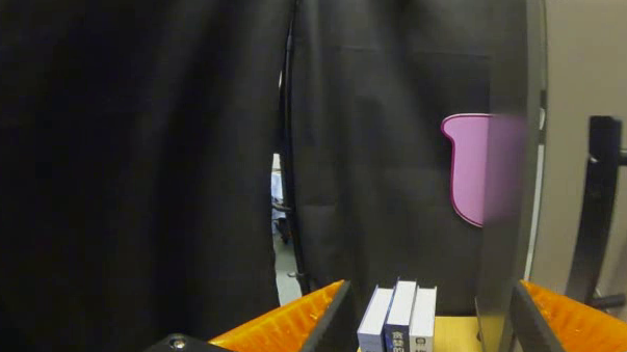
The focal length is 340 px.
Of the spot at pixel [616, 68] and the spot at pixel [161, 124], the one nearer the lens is the spot at pixel [616, 68].
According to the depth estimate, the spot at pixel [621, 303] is 11 cm from the camera.
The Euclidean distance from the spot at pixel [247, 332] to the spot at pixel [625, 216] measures 20 cm.
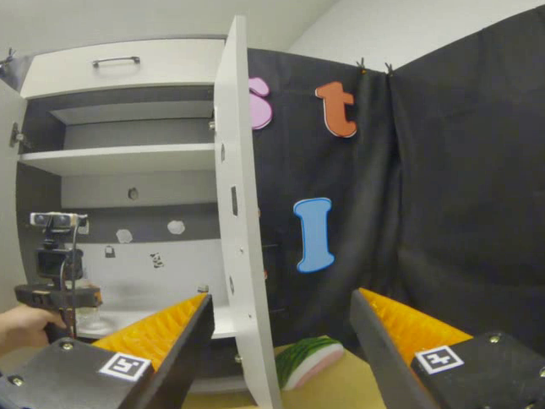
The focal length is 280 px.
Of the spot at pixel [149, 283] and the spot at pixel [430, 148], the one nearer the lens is the spot at pixel [149, 283].
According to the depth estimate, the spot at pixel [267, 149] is 94 cm from the camera.
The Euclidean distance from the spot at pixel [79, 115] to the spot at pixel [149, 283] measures 60 cm.
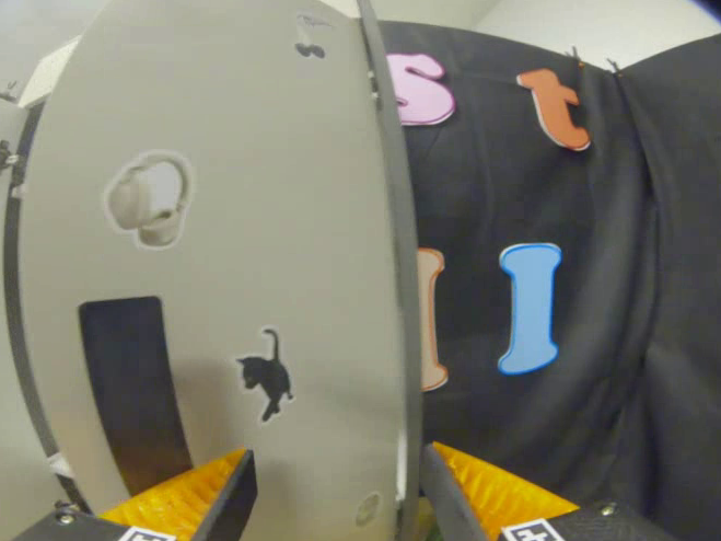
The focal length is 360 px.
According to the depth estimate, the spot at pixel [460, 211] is 68 cm from the camera.
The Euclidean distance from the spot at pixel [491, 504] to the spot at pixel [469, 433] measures 72 cm.
